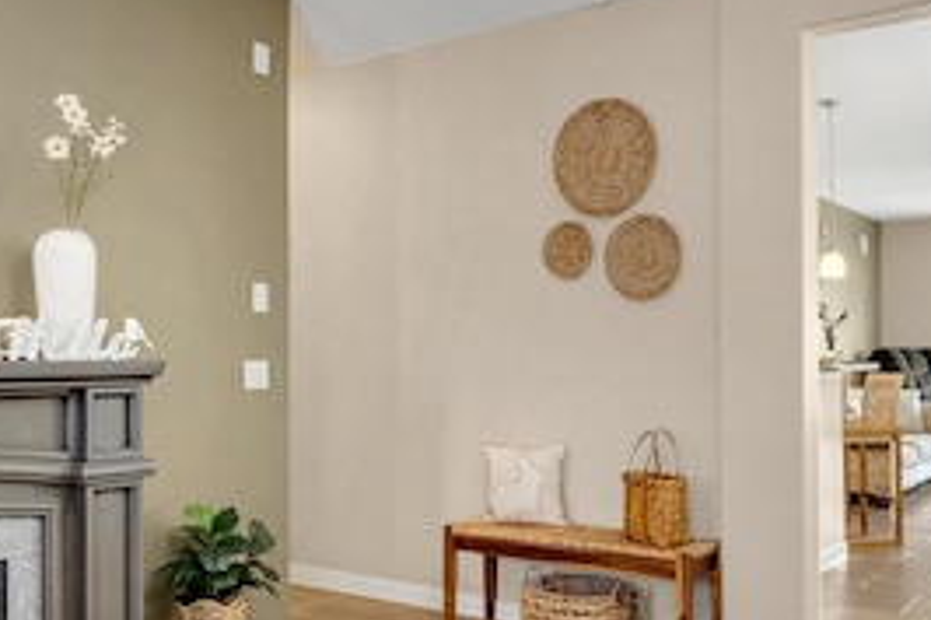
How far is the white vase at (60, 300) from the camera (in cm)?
293.4
